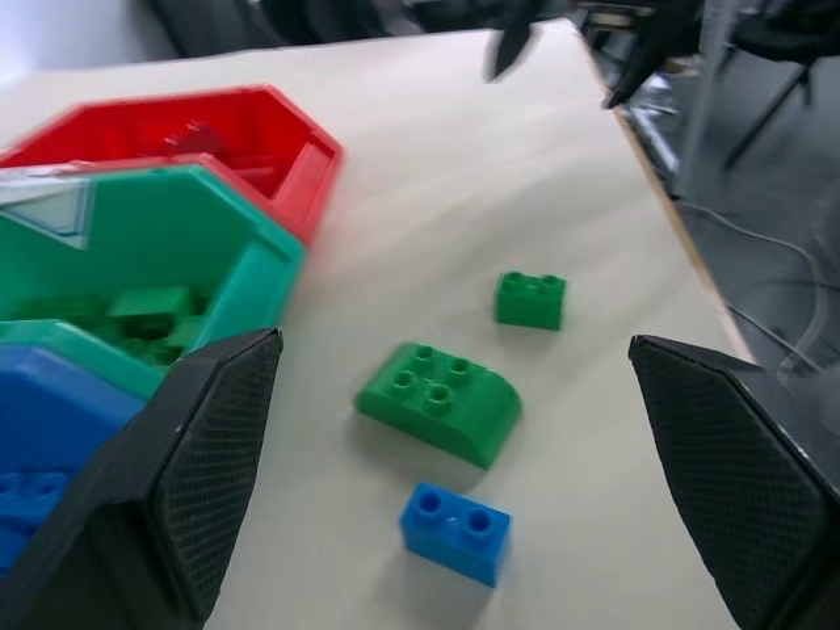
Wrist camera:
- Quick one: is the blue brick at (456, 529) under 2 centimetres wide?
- No
